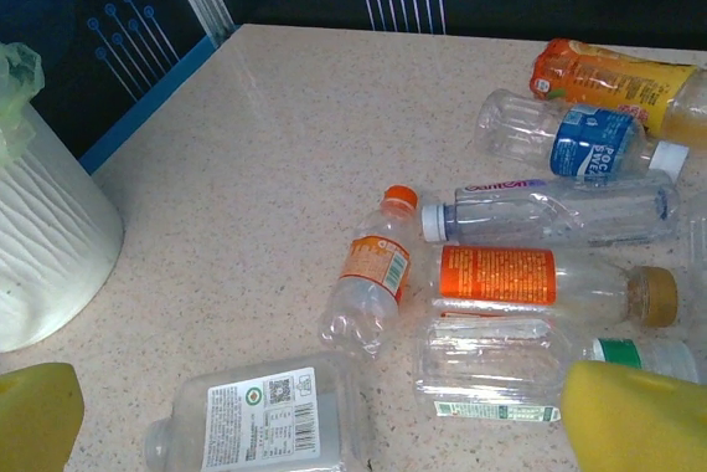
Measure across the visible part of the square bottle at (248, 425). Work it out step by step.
Real span ≈ 16.0 cm
Endpoints: (151, 425), (364, 425)
Apparent span = 364 - 151 = 213 px
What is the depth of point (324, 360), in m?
0.342
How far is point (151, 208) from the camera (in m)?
0.601
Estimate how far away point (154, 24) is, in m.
0.803
